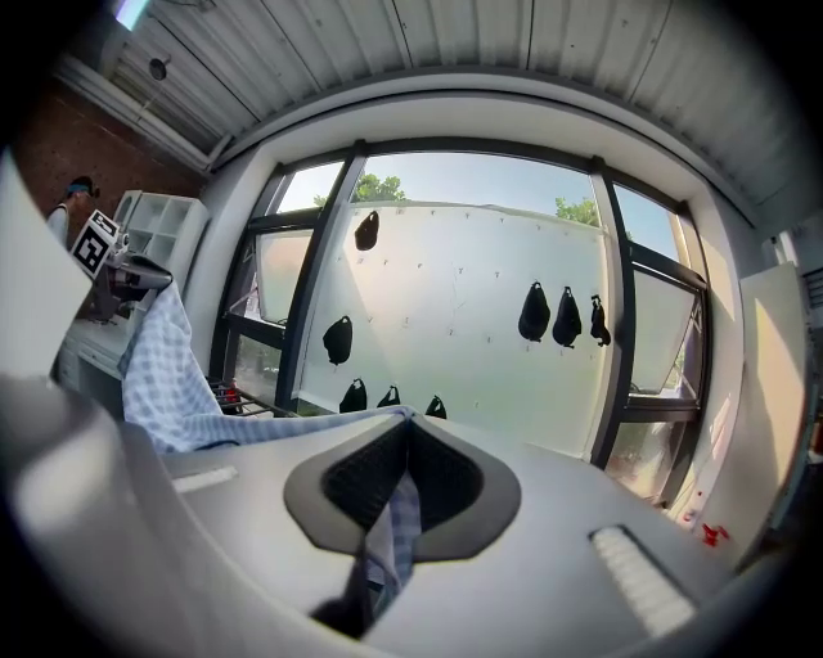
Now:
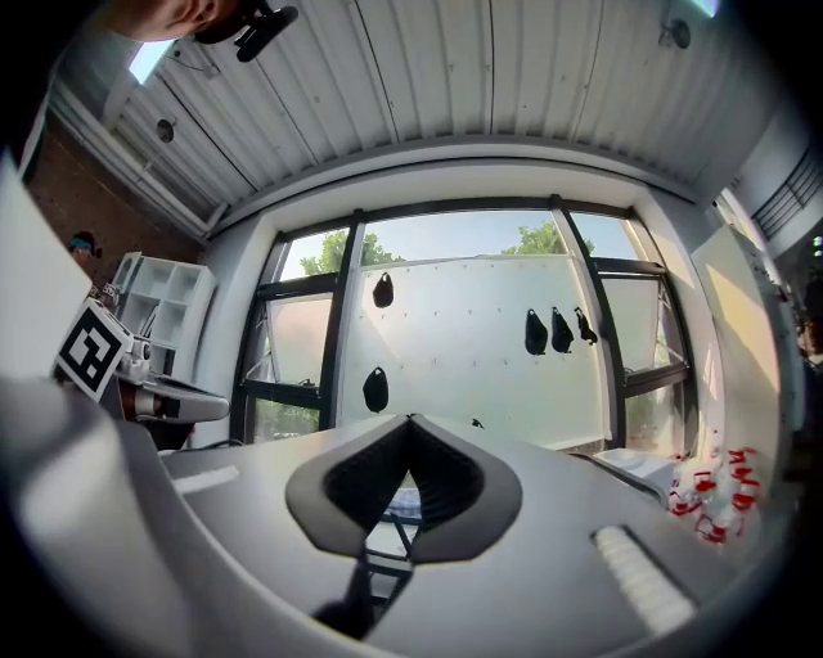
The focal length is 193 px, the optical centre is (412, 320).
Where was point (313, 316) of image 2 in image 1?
[298, 255]
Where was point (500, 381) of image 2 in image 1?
[477, 360]
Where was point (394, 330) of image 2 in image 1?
[369, 278]
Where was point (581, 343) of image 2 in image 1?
[589, 340]
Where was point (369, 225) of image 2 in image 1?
[371, 159]
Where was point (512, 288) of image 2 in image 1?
[520, 252]
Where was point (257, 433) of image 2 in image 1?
[236, 366]
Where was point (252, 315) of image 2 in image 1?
[241, 248]
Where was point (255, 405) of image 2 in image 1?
[237, 340]
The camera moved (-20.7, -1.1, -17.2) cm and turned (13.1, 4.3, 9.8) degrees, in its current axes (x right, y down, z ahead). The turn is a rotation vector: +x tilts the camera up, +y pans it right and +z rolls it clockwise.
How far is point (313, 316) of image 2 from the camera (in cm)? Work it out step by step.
Match in image 1: (298, 255)
Lens distortion: too large to triangulate
Estimated depth ≈ 142.1 cm
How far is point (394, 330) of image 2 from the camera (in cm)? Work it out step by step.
Match in image 1: (369, 278)
Lens distortion: small
Corrected for the turn = (369, 278) rotated by (-13.1, -4.3, -9.8) degrees = (352, 331)
Disparity in x = 352 − 394 = -42 px
Pixels from centre = 352 − 412 = -60 px
Depth = (focal length × move right − pixels from centre × move ahead) / disparity = (193 × (-20.7) − (-60) × (-17.2)) / (-42) = (-3995.1 − 1032) / (-42) = -5027.1 / (-42) = 119.7 cm
